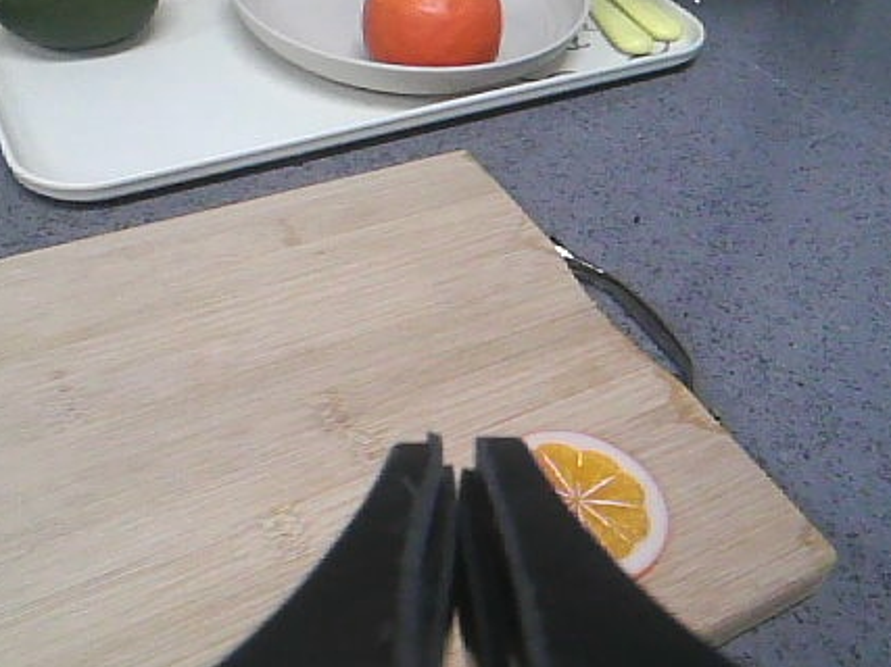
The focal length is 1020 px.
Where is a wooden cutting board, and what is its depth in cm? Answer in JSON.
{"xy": [71, 461], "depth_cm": 31.8}
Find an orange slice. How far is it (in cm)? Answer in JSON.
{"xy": [610, 492], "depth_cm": 32.1}
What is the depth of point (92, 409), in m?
0.334
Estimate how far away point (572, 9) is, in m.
0.576
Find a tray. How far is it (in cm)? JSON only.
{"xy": [188, 103], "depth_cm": 49.7}
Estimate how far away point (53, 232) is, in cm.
42.3
